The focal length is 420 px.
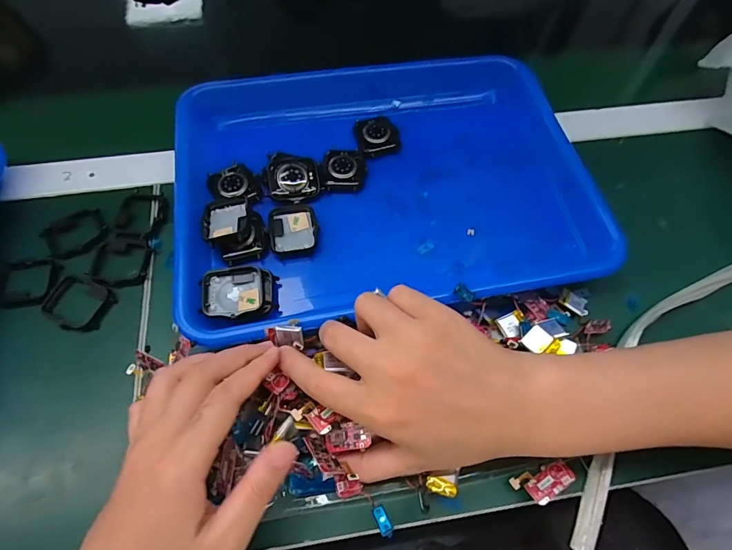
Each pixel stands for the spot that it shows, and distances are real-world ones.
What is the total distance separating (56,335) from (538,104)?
0.44 meters

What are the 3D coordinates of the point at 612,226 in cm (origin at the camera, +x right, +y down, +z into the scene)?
(18.9, -3.7, 31.9)

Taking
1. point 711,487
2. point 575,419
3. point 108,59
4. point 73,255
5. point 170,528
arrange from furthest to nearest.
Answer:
1. point 108,59
2. point 711,487
3. point 73,255
4. point 575,419
5. point 170,528

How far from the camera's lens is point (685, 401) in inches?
8.38

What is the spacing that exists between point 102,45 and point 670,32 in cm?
150.5

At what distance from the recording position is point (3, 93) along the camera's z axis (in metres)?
1.17

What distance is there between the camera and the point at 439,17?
29.75 inches

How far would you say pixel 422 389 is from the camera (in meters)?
0.21

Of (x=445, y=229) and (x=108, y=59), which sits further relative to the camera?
(x=108, y=59)

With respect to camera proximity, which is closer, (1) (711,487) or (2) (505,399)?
(2) (505,399)

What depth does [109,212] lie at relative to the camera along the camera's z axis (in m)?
0.35

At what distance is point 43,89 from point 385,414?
1.53m

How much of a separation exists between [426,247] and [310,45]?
1.899 ft

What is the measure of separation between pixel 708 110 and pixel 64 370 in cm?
60.6

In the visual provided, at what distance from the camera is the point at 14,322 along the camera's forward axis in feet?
1.02

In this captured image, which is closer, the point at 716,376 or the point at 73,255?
the point at 716,376

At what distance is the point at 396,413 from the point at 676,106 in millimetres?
459

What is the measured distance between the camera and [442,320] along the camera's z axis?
22.5 centimetres

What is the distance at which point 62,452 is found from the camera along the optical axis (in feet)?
0.89

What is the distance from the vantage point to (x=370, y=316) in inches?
9.26

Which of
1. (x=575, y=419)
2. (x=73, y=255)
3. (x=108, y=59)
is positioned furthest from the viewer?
(x=108, y=59)

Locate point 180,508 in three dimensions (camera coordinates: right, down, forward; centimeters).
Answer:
(-8.4, 10.6, 18.9)

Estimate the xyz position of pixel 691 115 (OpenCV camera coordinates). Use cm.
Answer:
(33.4, -16.4, 42.6)
